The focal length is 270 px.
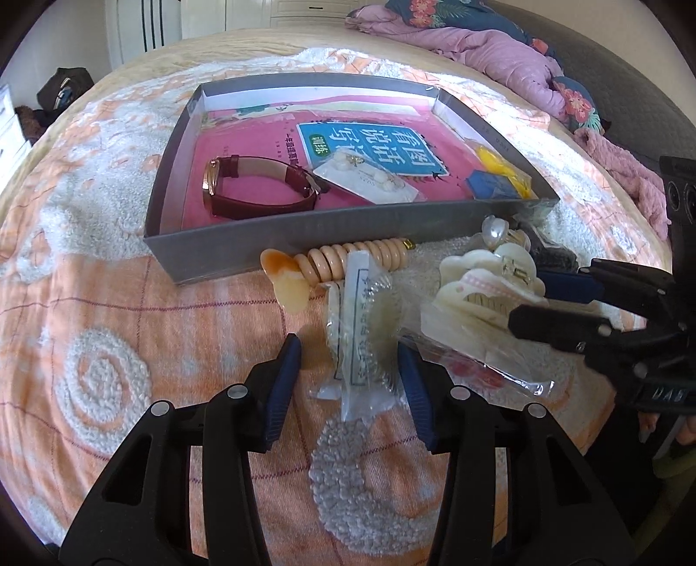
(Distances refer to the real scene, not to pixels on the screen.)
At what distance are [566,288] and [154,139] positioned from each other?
1.202 ft

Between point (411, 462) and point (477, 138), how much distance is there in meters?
0.315

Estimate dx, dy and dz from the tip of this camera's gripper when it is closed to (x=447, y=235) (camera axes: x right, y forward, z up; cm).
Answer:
(6.5, 3.4, 6.2)

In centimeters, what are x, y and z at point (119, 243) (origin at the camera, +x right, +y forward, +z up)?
(-14.9, 12.7, 2.3)

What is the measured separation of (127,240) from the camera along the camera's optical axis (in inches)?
5.12

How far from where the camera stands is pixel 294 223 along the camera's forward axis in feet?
0.378

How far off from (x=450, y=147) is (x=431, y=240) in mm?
156

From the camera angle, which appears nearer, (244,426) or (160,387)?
(244,426)

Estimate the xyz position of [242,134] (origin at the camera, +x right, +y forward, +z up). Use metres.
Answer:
(-0.093, 0.200, 0.127)

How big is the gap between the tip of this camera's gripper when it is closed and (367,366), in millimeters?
30

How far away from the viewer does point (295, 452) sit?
0.089 m

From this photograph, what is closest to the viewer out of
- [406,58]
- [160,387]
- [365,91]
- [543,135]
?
[160,387]

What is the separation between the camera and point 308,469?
8.6 centimetres

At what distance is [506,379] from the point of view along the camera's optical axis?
0.103m

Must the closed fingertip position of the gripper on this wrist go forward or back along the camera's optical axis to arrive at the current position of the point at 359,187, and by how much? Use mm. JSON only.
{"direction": "forward", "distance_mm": 28}

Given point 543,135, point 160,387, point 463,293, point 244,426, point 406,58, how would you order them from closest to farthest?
point 244,426 → point 160,387 → point 463,293 → point 543,135 → point 406,58

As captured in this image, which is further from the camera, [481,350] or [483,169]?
[483,169]

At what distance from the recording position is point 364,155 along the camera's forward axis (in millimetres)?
202

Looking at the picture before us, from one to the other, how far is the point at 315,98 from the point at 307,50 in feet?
0.921

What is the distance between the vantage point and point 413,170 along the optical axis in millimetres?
208

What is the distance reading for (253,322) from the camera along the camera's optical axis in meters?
0.118

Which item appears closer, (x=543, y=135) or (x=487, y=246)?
(x=487, y=246)

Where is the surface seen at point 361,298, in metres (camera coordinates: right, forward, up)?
(0.006, 0.112, -0.008)

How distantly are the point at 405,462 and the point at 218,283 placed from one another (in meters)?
0.124

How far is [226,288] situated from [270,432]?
81mm

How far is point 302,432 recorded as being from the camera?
0.095m

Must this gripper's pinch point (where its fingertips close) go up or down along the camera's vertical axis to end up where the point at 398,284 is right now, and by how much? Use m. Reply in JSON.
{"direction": "up", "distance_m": 0.032}
